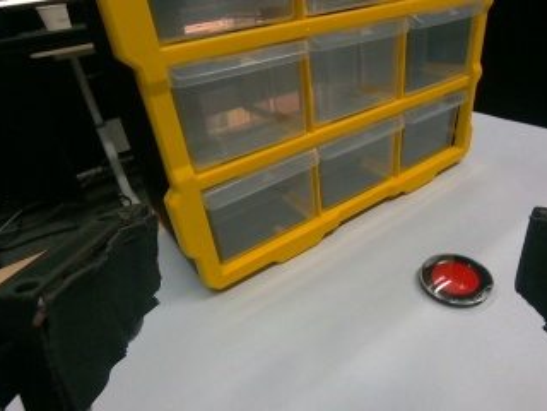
Between the surface at (219, 166) and the surface at (303, 252), what's the distance, in metres? 0.135 meters
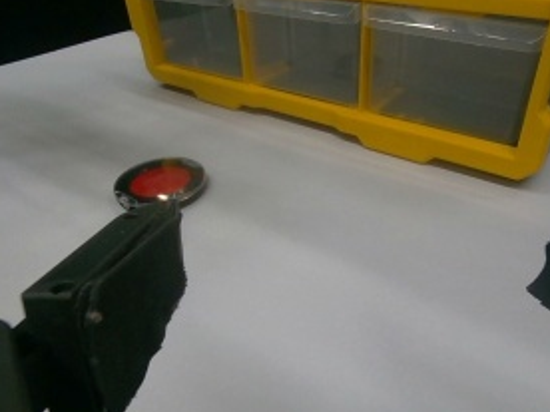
Between the surface at (307, 138) and the surface at (345, 62), what's the distance, in metres? 0.068 meters
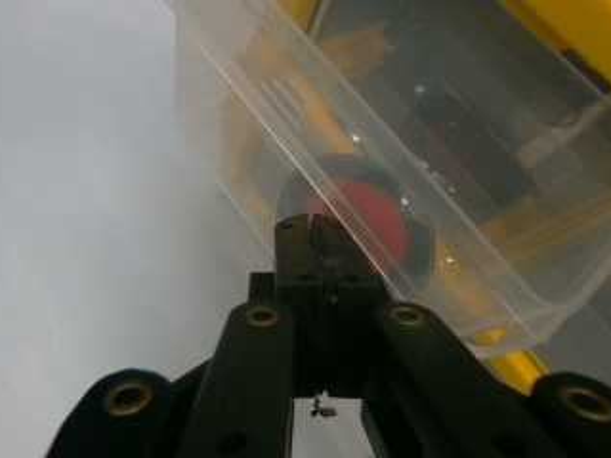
Between the surface at (104, 119) and the surface at (136, 21), what's the distance, in metres? 0.103 meters
